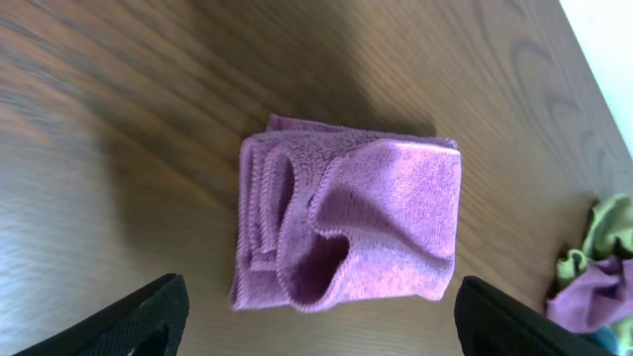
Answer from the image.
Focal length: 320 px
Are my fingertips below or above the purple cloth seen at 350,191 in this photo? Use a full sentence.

In the photo, the fingertips are below the purple cloth seen at 350,191.

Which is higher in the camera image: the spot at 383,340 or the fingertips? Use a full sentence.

The fingertips are higher in the camera image.

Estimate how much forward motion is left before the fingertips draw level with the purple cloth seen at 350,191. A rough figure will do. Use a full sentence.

The approach depth from the fingertips to the purple cloth seen at 350,191 is about 80 millimetres.

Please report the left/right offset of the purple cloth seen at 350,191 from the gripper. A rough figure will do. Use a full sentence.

The lateral offset of the purple cloth seen at 350,191 from the gripper fingertips is 17 millimetres to the right.

